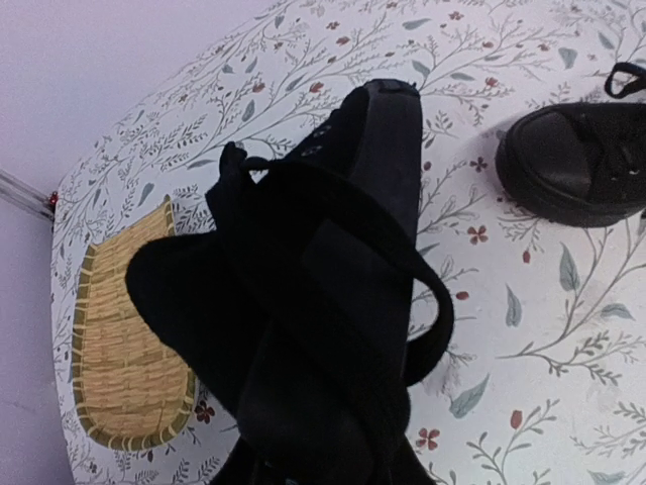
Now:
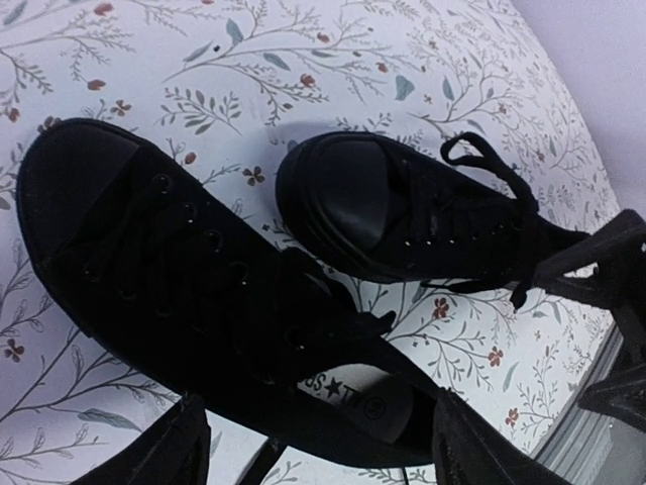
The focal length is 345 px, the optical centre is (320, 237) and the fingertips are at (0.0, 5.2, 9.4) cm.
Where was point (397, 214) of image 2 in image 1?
[595, 158]
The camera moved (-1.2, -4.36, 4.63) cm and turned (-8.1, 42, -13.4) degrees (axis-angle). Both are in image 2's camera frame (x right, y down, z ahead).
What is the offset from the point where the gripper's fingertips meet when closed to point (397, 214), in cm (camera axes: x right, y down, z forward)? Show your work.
In image 1: (595, 158)
Lens distortion: too large to triangulate
Depth ≈ 17.4 cm
Right of the camera = (x − centre x) × depth ÷ focal length = (397 − 320) × 17.4 ÷ 345 = 3.9 cm
Down from the camera = (y − centre y) × depth ÷ focal length = (214 − 237) × 17.4 ÷ 345 = -1.2 cm
From the fingertips = (right, down, depth) − fingertips = (3.9, -1.2, 17.4) − (0.0, 5.2, 9.4) = (3.9, -6.4, 8.0) cm
Would closing now pinch that exact spot? no
